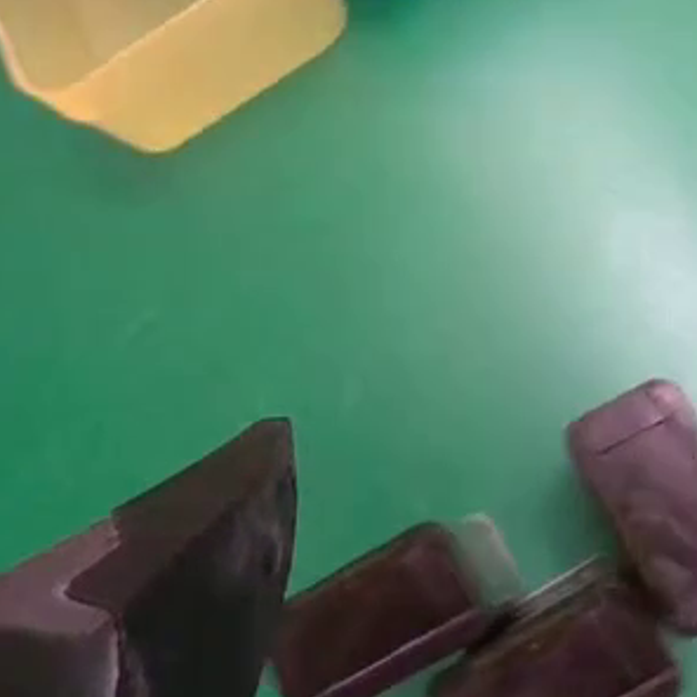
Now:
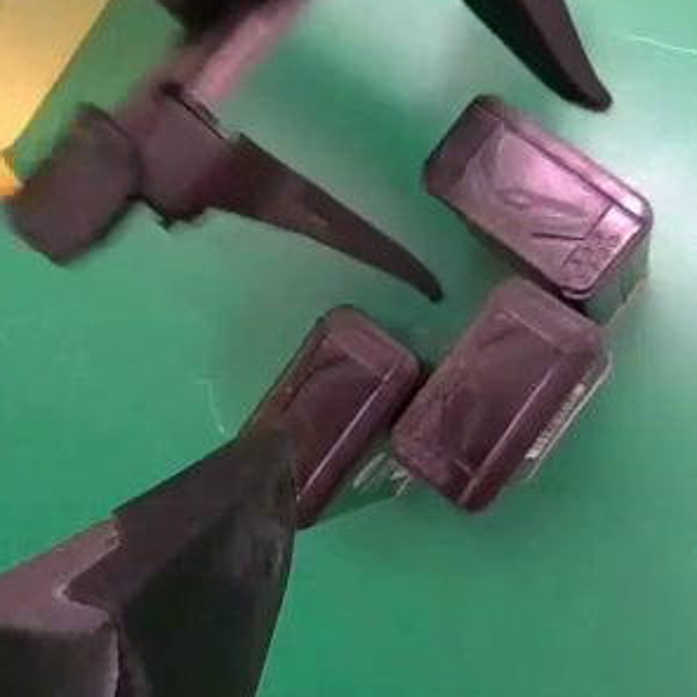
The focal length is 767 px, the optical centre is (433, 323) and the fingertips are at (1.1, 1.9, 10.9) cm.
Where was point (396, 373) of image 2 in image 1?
[467, 618]
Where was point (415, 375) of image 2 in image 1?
[492, 625]
